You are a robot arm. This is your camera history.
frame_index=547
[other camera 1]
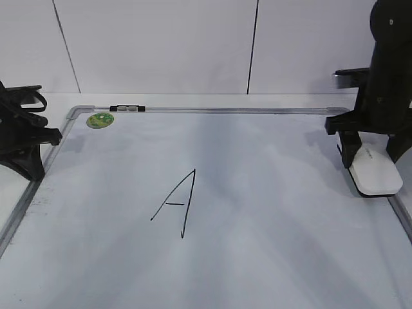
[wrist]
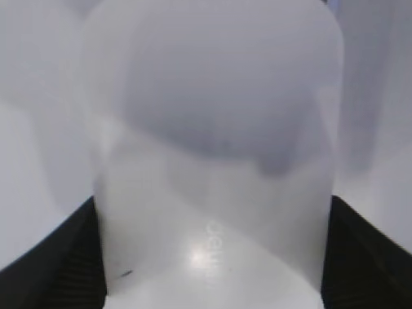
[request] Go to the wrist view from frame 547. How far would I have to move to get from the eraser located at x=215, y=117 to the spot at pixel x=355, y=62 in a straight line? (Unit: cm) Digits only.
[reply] 9.7
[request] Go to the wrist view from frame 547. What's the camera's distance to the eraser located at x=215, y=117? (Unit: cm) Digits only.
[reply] 9.5
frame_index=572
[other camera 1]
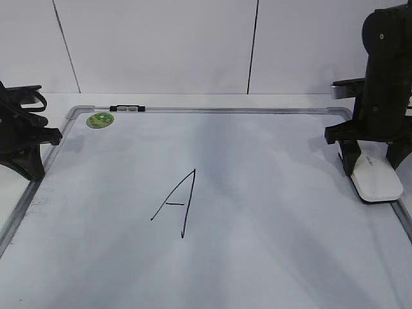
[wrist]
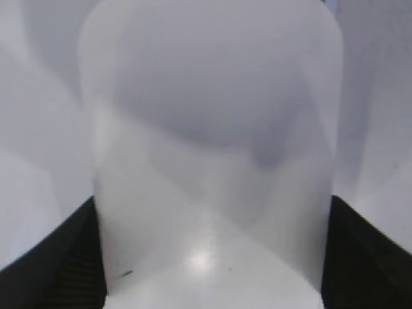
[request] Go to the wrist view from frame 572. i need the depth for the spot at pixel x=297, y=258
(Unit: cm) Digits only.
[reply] 10.9
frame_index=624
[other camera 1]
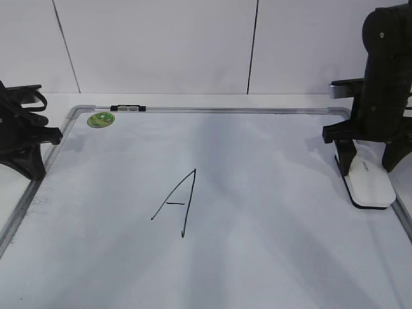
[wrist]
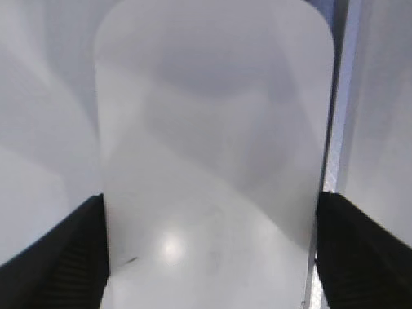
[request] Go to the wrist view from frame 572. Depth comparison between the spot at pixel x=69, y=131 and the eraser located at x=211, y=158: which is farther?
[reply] spot at pixel x=69, y=131
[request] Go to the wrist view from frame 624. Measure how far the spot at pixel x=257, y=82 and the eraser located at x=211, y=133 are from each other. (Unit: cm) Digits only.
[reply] 1.7
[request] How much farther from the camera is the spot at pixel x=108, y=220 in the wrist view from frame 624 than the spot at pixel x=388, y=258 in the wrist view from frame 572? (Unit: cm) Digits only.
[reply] 2.7
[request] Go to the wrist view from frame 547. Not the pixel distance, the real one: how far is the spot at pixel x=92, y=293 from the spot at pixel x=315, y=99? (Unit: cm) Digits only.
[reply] 7.1
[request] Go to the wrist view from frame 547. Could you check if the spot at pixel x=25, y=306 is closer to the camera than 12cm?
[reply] yes
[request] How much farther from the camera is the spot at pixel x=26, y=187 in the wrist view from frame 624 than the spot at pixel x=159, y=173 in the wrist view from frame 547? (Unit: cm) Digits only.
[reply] 5.1
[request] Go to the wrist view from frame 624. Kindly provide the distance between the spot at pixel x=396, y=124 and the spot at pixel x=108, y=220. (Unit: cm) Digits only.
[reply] 11.8
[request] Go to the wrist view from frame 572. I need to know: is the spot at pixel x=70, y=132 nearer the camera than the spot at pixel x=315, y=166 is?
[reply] no
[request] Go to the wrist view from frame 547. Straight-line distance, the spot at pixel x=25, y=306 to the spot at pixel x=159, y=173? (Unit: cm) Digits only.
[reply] 4.1
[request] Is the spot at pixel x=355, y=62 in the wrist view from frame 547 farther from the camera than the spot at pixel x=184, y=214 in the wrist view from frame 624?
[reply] yes
